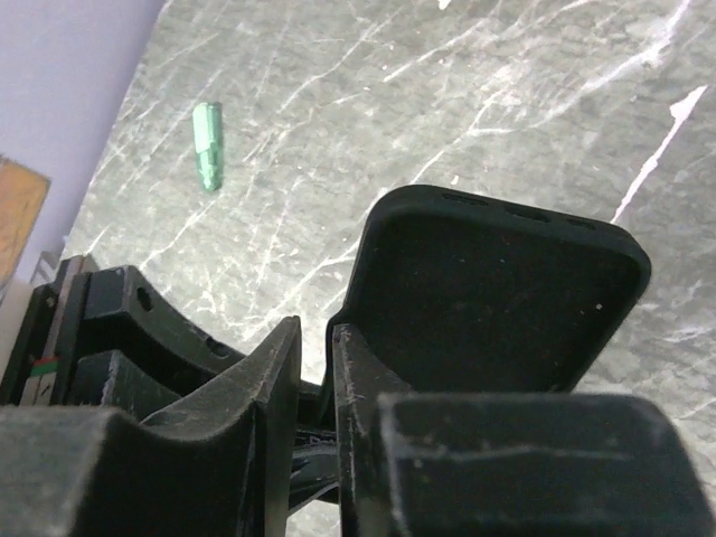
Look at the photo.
For this image, determine the depth of pixel [408, 100]. (in centimetres)
~37 cm
Find the real distance, not the image one, between pixel [64, 167] and pixel [163, 111]. (in centimetres)
~15 cm
What distance separates pixel [473, 186] from pixel [408, 100] (centimetres)?
~9 cm
Estimate how far from the lens pixel [163, 111] is. (in centimetres)
~51 cm
If I'm looking through this camera, how far away is pixel [529, 210] (centimetres)?
~13 cm
